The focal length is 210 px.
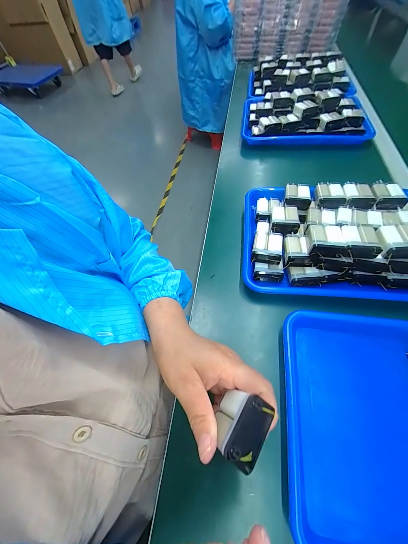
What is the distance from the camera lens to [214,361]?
19.3cm

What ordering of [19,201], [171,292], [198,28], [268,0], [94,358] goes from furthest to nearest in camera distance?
[198,28], [268,0], [171,292], [94,358], [19,201]

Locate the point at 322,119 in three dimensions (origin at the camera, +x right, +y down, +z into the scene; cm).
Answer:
(31.9, -41.2, 57.6)

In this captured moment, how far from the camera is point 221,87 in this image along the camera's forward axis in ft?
5.485

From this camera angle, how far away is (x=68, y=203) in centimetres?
19.4

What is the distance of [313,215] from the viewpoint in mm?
396

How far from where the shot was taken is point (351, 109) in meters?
0.580

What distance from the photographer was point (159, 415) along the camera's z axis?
28.3 centimetres

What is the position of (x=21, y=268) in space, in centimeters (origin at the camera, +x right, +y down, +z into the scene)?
(-13.3, -0.3, 15.5)

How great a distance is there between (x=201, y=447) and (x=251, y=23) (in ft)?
4.822

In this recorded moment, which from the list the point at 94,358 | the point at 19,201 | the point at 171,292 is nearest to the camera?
the point at 19,201

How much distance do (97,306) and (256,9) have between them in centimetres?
142.9

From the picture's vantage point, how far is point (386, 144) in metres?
0.603

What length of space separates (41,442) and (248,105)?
0.936m

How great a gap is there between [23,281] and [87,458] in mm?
151

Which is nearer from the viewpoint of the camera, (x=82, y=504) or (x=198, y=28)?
(x=82, y=504)

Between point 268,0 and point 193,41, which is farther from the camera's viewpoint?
point 193,41

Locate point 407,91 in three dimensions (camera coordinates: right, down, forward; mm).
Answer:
(757, -669, 794)

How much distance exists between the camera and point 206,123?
1944mm

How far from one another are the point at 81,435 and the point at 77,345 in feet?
0.228

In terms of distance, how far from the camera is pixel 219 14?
57.94 inches

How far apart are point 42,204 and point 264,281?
31.0 centimetres
